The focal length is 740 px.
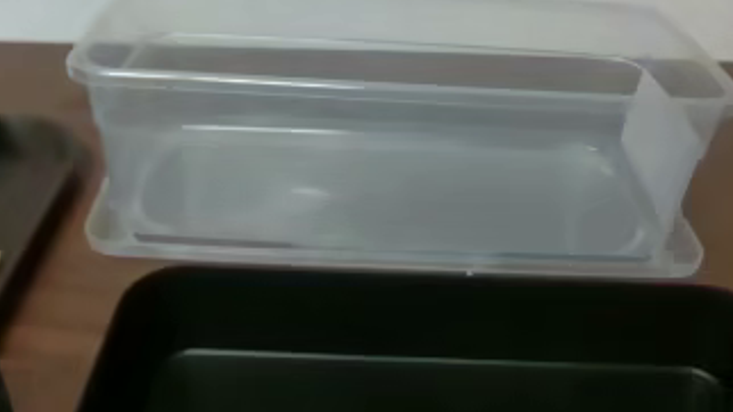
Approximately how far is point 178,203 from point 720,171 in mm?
347

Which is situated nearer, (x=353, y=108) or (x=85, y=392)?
(x=85, y=392)

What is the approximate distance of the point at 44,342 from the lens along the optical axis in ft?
1.075

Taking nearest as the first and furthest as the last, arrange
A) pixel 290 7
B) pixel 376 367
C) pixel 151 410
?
pixel 151 410 → pixel 376 367 → pixel 290 7

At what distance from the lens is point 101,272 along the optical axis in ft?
1.207

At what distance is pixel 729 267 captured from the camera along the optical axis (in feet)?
1.330

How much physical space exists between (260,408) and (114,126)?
15.3 centimetres

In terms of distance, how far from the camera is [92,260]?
37.5 cm

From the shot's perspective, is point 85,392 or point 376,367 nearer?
point 85,392

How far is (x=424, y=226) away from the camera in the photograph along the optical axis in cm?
38.9

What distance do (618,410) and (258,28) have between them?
0.276 metres

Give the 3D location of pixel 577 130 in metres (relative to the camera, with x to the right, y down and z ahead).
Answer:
(0.116, -0.042, 0.408)

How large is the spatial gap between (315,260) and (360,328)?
67 millimetres

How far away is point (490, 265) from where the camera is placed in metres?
0.385

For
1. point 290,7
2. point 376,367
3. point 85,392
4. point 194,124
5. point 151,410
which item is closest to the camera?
point 85,392

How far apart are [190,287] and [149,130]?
0.324 feet

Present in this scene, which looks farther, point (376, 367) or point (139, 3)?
point (139, 3)

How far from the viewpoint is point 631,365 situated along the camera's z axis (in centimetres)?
33.7

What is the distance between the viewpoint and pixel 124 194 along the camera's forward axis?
1.307 ft

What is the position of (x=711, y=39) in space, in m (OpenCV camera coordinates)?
(0.298, -0.144, 0.630)

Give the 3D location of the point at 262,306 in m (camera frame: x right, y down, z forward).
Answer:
(-0.044, 0.042, 0.317)

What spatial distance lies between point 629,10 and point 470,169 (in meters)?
0.283

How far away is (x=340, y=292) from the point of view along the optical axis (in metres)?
0.315
